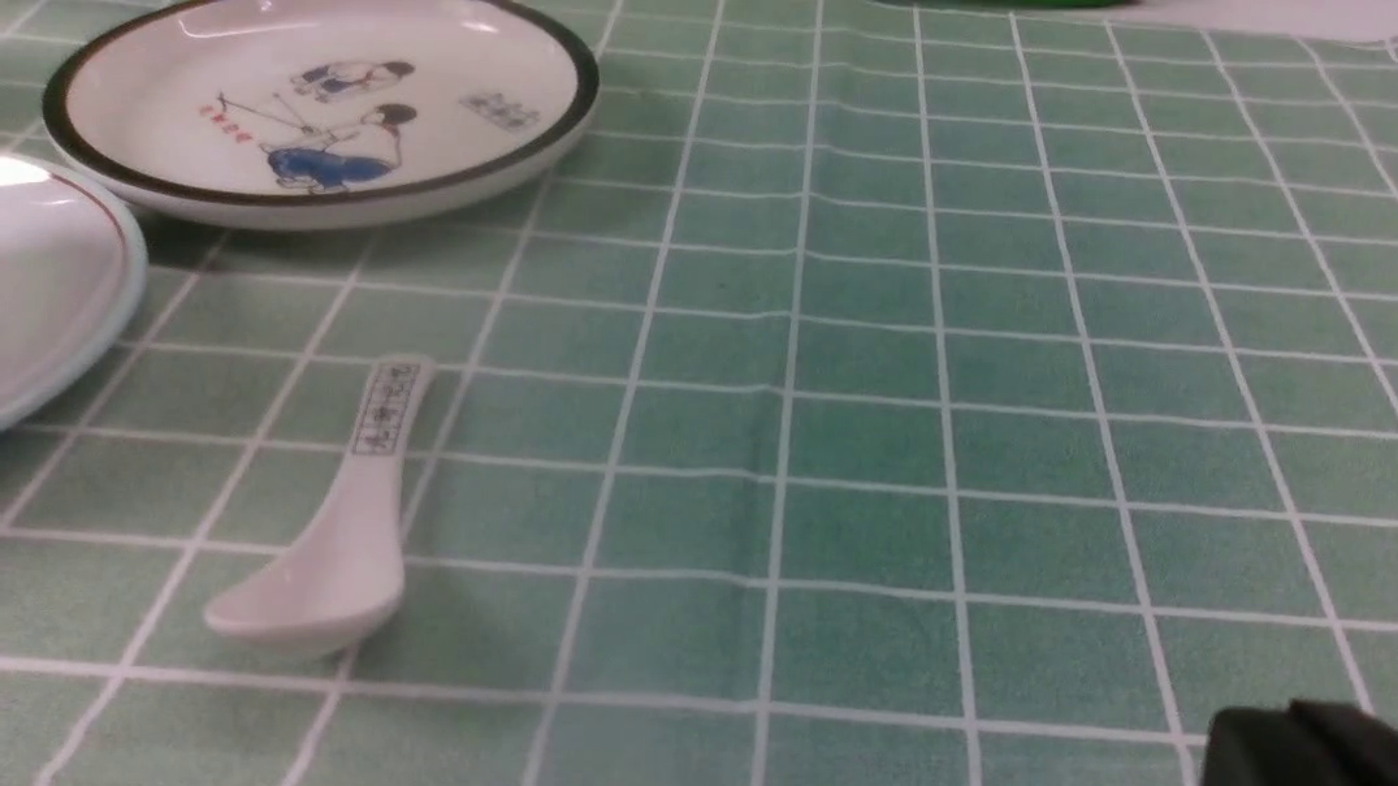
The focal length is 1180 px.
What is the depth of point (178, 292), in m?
0.375
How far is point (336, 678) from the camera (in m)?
0.272
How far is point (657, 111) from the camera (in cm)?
49.3
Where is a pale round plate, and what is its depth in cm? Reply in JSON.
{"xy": [275, 115], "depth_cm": 45.2}
